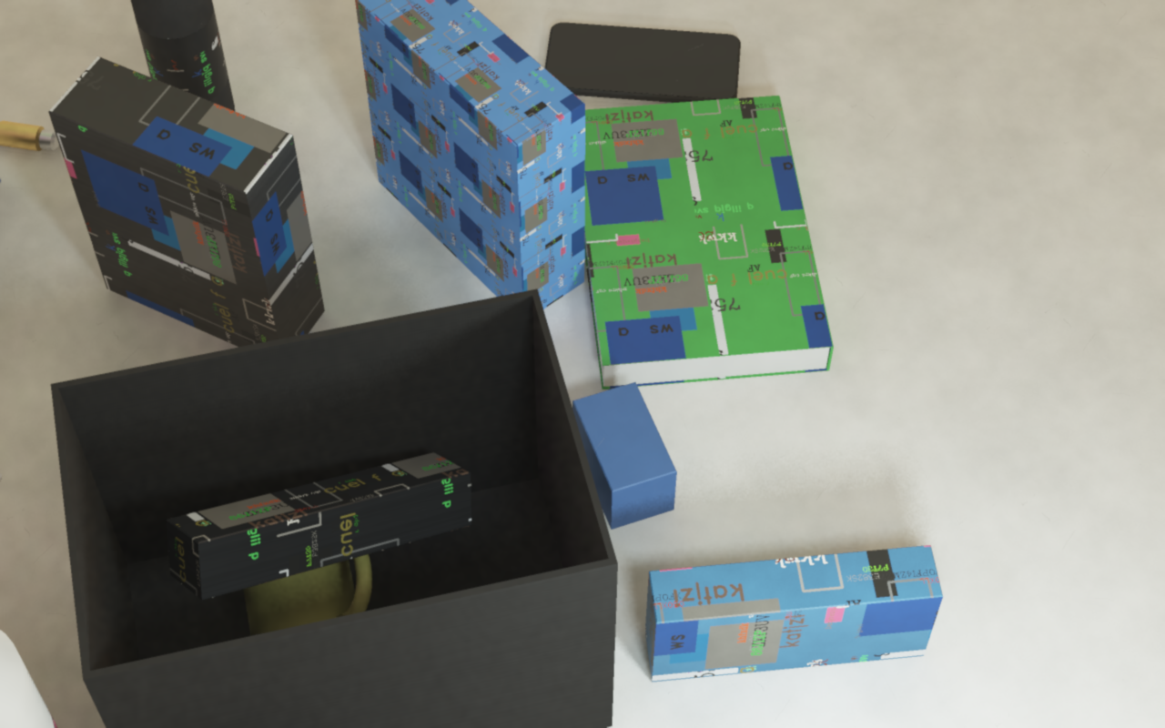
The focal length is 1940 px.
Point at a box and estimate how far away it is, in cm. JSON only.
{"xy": [791, 612], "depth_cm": 123.0}
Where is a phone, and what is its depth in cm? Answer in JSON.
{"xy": [643, 63], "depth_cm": 160.4}
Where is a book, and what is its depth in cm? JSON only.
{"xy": [699, 245], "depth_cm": 146.5}
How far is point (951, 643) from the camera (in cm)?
131.0
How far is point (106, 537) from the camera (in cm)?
124.9
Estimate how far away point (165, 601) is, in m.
1.324
